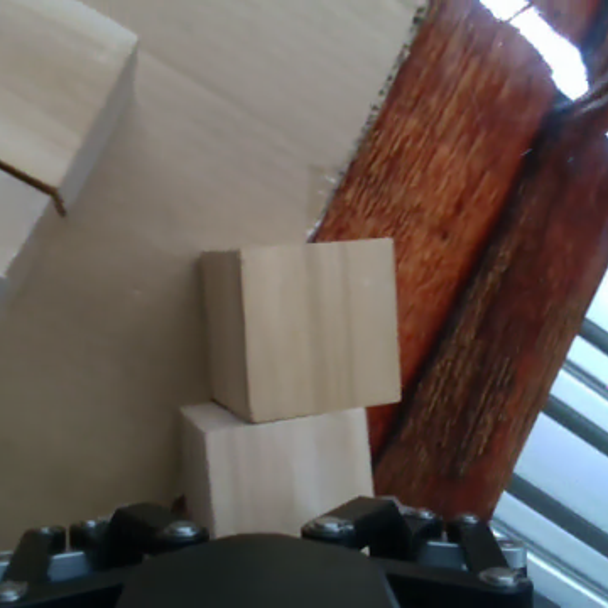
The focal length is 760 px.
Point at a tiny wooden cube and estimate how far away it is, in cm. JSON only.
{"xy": [299, 298], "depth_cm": 26.5}
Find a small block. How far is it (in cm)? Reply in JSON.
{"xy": [276, 472], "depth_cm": 26.4}
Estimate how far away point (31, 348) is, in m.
0.303
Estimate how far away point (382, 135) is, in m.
0.341
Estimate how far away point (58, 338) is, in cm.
30.5
